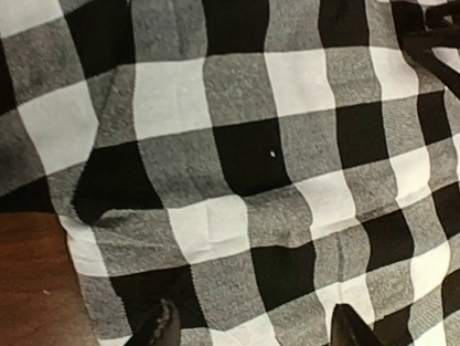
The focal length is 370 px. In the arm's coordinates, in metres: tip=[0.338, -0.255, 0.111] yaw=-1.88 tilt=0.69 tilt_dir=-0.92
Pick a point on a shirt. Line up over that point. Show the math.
Shirt: at (151, 56)
Spot straight below the gripper: (178, 259)
Error right in the image ≈ -0.015 m
Error up in the image ≈ 0.099 m
Image right, in the arm's axes = (cos(yaw), sin(yaw)) = (cos(-1.88), sin(-1.88)) = (-0.304, -0.953)
Image up, in the arm's axes = (-sin(yaw), cos(yaw)) = (0.953, -0.304)
Move = error right × image right + error up × image up = -0.015 × (-0.304, -0.953) + 0.099 × (0.953, -0.304) = (0.099, -0.016) m
New position = tip + move = (0.338, -0.255) + (0.099, -0.016) = (0.437, -0.271) m
Length of the move = √(0.099² + (-0.016)²) = 0.100 m
Lined up already (within 0.02 m)? 0.100 ≥ 0.02, so no
